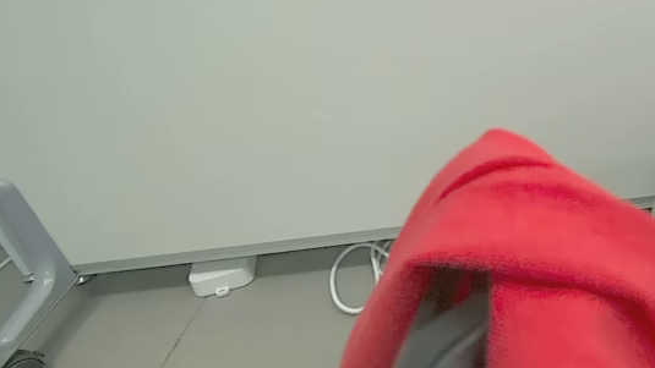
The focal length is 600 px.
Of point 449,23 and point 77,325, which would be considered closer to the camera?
point 449,23

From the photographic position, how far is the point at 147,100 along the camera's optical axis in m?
0.839

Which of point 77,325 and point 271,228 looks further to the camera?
point 77,325

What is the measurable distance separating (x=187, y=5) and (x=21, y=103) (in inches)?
11.08

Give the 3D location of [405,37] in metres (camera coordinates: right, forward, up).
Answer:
(0.089, 0.704, 0.171)

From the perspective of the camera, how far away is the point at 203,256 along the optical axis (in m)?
0.971

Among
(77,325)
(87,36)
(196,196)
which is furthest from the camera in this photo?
(77,325)

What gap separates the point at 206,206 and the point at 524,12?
0.516 metres

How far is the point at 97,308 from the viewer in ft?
3.491

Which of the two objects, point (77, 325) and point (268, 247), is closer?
point (268, 247)

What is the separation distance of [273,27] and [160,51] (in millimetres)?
145

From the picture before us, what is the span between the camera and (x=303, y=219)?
0.890m

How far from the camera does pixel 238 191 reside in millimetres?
888

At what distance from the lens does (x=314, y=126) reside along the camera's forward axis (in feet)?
2.631

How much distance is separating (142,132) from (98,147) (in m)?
0.071

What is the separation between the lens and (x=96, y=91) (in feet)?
2.785

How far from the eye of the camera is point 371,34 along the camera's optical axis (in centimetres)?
71.4

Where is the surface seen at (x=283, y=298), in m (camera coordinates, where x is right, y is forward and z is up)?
(-0.062, 0.932, -0.171)

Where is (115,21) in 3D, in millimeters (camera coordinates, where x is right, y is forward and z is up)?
(-237, 787, 188)

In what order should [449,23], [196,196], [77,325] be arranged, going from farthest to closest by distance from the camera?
[77,325]
[196,196]
[449,23]

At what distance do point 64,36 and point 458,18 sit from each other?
0.468 meters

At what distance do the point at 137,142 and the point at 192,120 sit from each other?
89mm

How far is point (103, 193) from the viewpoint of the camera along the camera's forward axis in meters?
0.945
